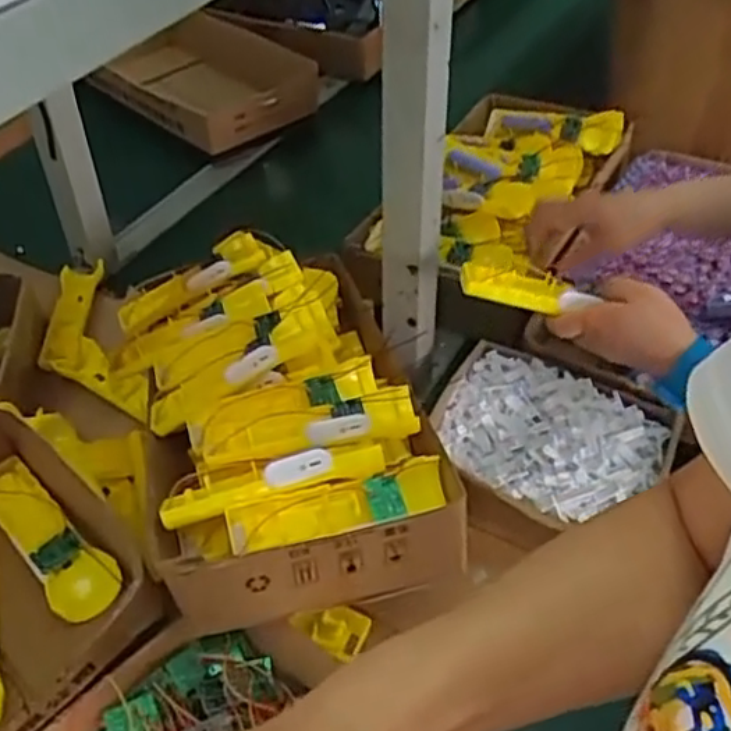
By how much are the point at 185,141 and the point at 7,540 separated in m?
0.56

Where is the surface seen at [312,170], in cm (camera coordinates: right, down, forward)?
(-7.3, -27.1, 113.9)

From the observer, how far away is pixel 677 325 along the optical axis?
653mm

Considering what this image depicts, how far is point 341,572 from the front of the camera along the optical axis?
578 mm

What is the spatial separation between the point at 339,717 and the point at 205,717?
1.084 feet

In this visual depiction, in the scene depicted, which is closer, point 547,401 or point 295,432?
point 295,432

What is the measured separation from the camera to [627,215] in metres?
0.69

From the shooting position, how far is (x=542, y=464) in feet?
2.34

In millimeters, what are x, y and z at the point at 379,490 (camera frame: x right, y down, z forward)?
(10, 88, 587)

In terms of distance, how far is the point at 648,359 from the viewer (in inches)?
26.20

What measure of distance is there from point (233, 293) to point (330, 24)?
584 mm

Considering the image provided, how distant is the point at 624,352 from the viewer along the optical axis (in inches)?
25.88

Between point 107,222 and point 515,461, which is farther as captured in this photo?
point 107,222

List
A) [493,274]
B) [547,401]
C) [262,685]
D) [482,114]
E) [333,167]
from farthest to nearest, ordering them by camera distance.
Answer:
1. [333,167]
2. [482,114]
3. [547,401]
4. [493,274]
5. [262,685]

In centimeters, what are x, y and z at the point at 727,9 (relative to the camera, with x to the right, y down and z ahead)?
(40.4, -39.8, 92.5)

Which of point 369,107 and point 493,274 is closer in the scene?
point 493,274

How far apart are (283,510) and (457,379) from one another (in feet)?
0.88

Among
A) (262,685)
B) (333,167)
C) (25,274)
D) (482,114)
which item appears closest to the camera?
(262,685)

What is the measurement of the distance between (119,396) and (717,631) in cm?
66.3

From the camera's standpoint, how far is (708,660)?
0.25 meters

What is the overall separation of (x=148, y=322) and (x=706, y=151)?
680 mm

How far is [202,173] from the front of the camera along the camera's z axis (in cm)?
101.8

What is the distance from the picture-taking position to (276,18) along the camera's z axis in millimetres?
1098
